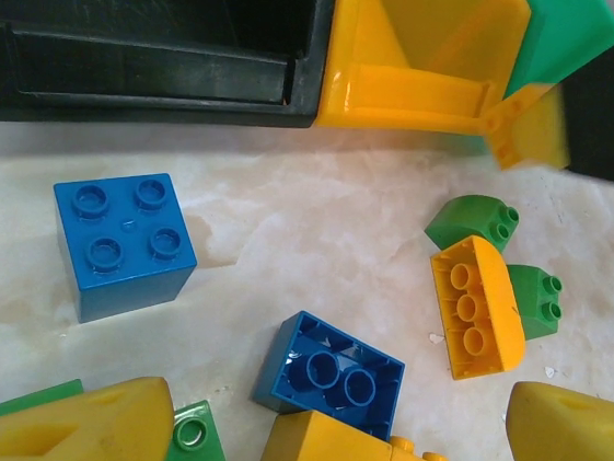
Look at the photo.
Input: To stop the upside-down blue brick located at (x=333, y=372) from being pushed sideways into the green brick located at (x=537, y=301), which side of the upside-down blue brick located at (x=333, y=372) should a stopper go on, left or right, as the camera sees it?
Output: right
Input: Seen from the reverse side of a transparent slide of this photo, which side of the upside-down blue brick located at (x=333, y=372) is the curved yellow brick located at (x=475, y=323) on: right or left?
Output: left
Input: Sideways bump of the green brick located at (x=537, y=301) with the gripper: trailing edge is right or left, camera view?
Output: left
